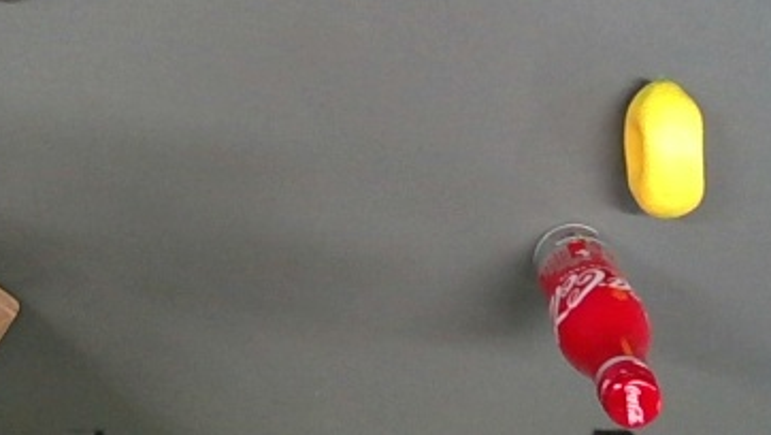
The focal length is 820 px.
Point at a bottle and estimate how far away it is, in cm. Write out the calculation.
Location: (599, 327)
Endpoints: (558, 348), (644, 305)
Apparent size = sqrt((644 - 558)^2 + (348 - 305)^2) = 96 px
Real size: about 5.3 cm
Distance from the camera = focal length * real size / apparent size = 820 * 5.3 / 96 = 45.3 cm
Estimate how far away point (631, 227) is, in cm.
55.1
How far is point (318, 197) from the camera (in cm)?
55.3
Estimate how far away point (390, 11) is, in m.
0.520
